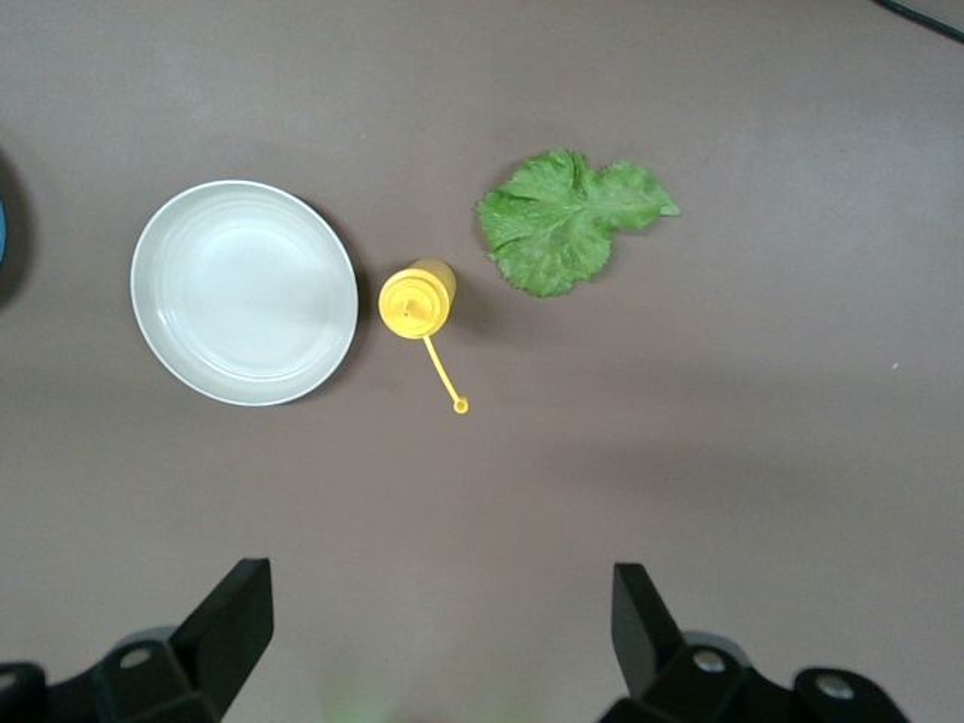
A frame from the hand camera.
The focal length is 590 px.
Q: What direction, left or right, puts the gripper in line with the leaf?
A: Right.
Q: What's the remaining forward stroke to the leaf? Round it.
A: 36 centimetres.
